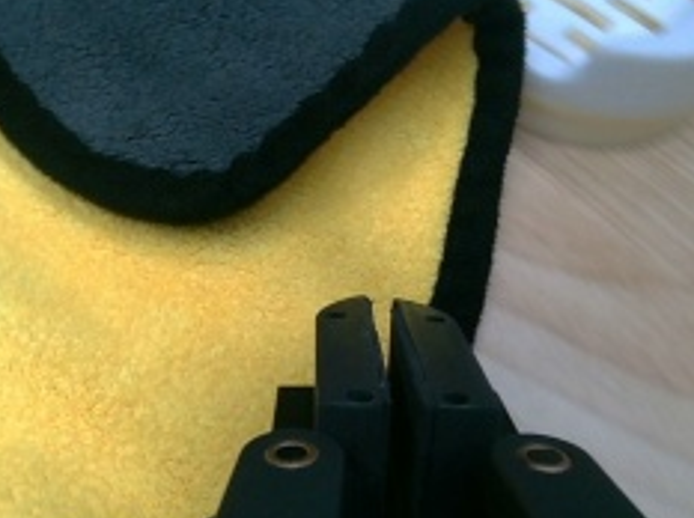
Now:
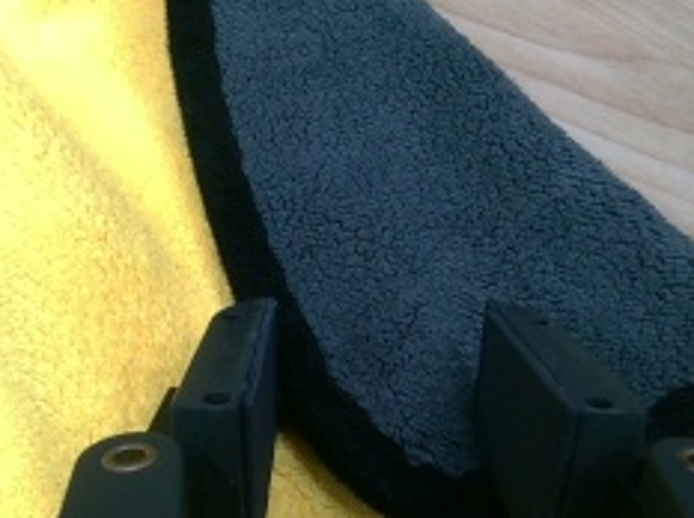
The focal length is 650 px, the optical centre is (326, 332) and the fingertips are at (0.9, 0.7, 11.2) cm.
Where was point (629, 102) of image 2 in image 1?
[631, 353]
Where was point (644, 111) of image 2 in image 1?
[649, 367]
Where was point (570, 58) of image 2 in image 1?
[559, 278]
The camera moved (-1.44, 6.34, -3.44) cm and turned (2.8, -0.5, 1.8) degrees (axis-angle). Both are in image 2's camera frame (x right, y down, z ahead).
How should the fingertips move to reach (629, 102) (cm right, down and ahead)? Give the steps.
Match in image 1: (631, 353)
Lens distortion: small
Corrected for the turn = (631, 353) rotated by (-2.8, 0.5, -1.8) degrees = (640, 375)
Parallax in y = 375 - 102 = 273 px
Pixels from centre = 375 - 332 = 43 px
Depth = (focal length * move down - pixels from centre * move ahead) / parallax = (650 * 6.34 - 43 * (-3.44)) / 273 = (4121 - (-147.92)) / 273 = 4268.92 / 273 = 15.6 cm
Right of the camera = (x - centre x) * depth / focal length = (629 - 326) * 15.6 / 650 = 7.3 cm
Down from the camera = (y - centre y) * depth / focal length = (102 - 332) * 15.6 / 650 = -5.5 cm
Offset = (right, down, depth) - fingertips = (7.3, -5.5, 15.6) - (0.9, 0.7, 11.2) = (6.4, -6.2, 4.4) cm
Would closing now pinch that exact spot? no
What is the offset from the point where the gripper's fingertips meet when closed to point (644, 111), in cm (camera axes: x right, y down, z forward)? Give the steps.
Match in image 1: (649, 367)
Lens distortion: small
Corrected for the turn = (649, 367) rotated by (-2.8, 0.5, -1.8) degrees = (659, 389)
Parallax in y = 389 - 111 = 278 px
Pixels from centre = 389 - 332 = 57 px
Depth = (focal length * move down - pixels from centre * move ahead) / parallax = (650 * 6.34 - 57 * (-3.44)) / 278 = (4121 - (-196.08)) / 278 = 4317.08 / 278 = 15.5 cm
Right of the camera = (x - centre x) * depth / focal length = (644 - 326) * 15.5 / 650 = 7.6 cm
Down from the camera = (y - centre y) * depth / focal length = (111 - 332) * 15.5 / 650 = -5.3 cm
Offset = (right, down, depth) - fingertips = (7.6, -5.3, 15.5) - (0.9, 0.7, 11.2) = (6.7, -6.0, 4.3) cm
Would closing now pinch that exact spot? no
